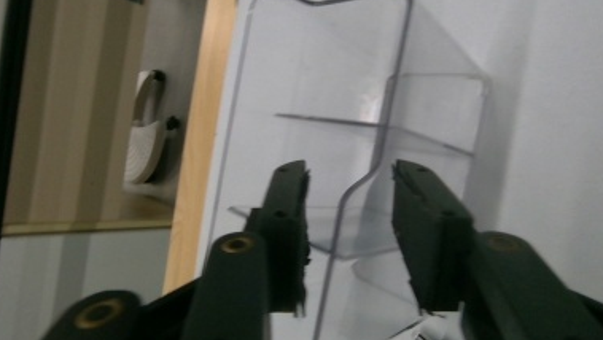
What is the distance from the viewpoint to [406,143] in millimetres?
109

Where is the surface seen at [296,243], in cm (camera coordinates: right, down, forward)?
(-0.1, 1.6, 7.6)

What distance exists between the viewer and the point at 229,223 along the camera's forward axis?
0.142 meters

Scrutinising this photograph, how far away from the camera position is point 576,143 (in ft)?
0.456

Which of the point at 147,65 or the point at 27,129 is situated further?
the point at 147,65

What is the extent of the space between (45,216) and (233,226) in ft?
4.154

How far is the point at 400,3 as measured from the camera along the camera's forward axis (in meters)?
0.112

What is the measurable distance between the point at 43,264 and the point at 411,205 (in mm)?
1367

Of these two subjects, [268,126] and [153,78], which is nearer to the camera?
[268,126]

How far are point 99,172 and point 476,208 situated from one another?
52.10 inches

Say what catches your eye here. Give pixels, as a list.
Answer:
- holder [336,75]

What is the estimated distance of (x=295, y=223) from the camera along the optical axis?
7.5cm

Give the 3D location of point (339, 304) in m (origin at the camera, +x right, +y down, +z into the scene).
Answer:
(0.011, 0.040, 0.102)

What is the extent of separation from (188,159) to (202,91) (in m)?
0.080

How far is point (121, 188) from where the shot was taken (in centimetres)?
128.4

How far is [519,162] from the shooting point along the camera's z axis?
0.153 meters

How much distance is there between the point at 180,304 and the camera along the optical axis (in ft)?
0.219

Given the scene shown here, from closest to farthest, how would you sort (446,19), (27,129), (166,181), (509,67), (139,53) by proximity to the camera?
(509,67) < (446,19) < (27,129) < (139,53) < (166,181)
